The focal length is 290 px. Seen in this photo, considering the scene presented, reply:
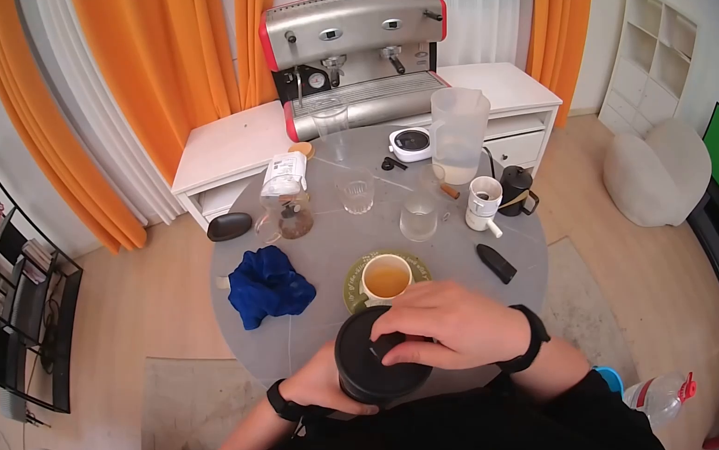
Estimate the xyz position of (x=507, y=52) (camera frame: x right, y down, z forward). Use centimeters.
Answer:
(87.9, -99.7, 129.0)

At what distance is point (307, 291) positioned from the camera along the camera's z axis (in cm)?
53.7

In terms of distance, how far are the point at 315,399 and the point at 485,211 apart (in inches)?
17.40

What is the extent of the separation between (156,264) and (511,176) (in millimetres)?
1729

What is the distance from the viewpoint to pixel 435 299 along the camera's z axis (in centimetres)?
21.2

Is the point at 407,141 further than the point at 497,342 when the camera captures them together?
Yes

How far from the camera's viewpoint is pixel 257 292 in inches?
18.99

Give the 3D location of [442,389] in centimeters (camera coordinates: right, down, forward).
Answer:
(12.7, 24.6, 36.8)

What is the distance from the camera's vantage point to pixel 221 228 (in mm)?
647

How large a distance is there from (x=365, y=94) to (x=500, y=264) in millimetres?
714

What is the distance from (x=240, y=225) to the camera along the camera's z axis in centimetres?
64.5

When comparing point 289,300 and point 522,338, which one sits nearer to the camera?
point 522,338

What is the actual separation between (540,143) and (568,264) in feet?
2.100

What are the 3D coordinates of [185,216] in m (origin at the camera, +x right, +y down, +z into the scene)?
(-1.101, -0.053, 1.579)

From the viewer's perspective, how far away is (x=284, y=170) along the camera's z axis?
734mm

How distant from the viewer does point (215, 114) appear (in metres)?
1.184

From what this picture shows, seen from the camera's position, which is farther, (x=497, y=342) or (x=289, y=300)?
(x=289, y=300)

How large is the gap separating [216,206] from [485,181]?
1018 mm

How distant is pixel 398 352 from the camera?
20.7cm

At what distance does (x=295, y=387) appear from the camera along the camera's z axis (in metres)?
0.310

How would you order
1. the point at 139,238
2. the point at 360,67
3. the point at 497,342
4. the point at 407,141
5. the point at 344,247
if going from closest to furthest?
the point at 497,342 < the point at 344,247 < the point at 407,141 < the point at 360,67 < the point at 139,238

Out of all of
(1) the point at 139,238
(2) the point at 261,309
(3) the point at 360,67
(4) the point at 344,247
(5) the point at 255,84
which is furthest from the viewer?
(1) the point at 139,238

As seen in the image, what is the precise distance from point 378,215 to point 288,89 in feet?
2.014
